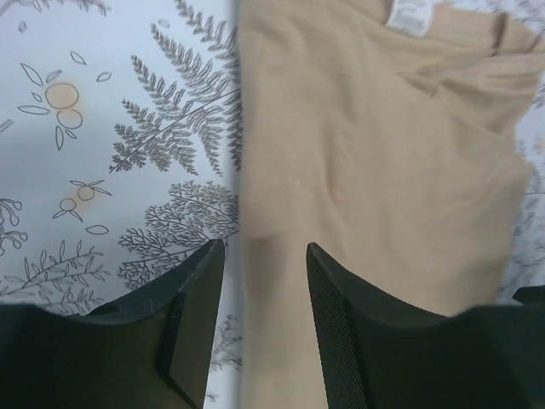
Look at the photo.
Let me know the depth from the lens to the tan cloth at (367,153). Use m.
I'd estimate 0.210 meters.

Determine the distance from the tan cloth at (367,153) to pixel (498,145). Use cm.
Close to 12.9 centimeters.

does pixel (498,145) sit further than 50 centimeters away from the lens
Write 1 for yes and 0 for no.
0

